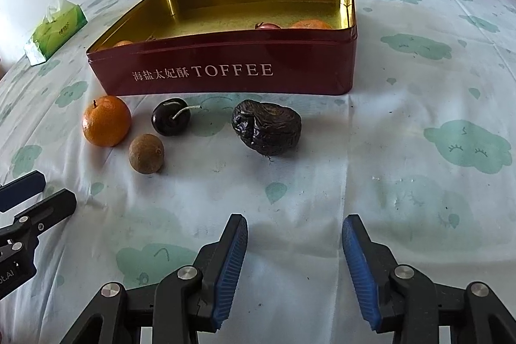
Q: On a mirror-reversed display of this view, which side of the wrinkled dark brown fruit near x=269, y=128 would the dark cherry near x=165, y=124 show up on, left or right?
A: right
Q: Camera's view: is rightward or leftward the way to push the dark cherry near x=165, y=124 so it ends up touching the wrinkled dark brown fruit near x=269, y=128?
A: rightward
